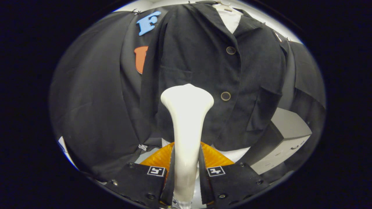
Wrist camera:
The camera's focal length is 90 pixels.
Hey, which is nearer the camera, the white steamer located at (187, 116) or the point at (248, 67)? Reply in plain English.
In the comparison between the white steamer located at (187, 116) and the point at (248, 67), the closer to the camera is the white steamer located at (187, 116).
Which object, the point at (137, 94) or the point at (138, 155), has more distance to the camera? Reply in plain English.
Comparing how far the point at (137, 94) and the point at (138, 155) are from the camera, the farther is the point at (138, 155).
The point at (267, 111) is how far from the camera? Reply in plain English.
By my estimate, the point at (267, 111) is 0.190 meters from the camera.
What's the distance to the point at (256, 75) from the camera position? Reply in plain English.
The camera sees the point at (256, 75) at a depth of 0.153 meters.
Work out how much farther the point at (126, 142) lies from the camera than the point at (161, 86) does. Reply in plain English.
Relative to the point at (161, 86), the point at (126, 142) is further back by 0.664 meters.
